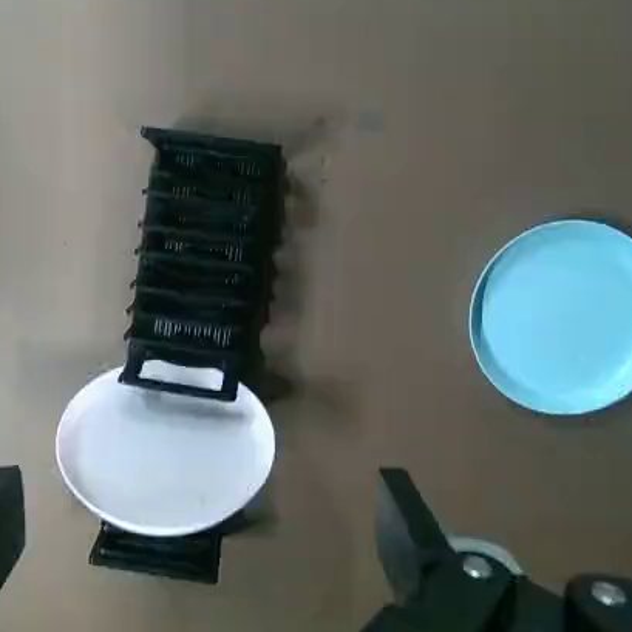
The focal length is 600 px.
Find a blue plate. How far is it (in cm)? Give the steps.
Position in the image: (569, 314)
Edge pixels: (570, 220), (570, 413)
Size in the image = 413 − 220 = 193 px
True size ≈ 18.5 cm
Depth = focal length × true size ÷ size in the image = 600 × 18.5 ÷ 193 = 57.5 cm
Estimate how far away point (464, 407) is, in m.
0.587
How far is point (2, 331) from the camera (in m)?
0.604
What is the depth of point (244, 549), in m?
0.615
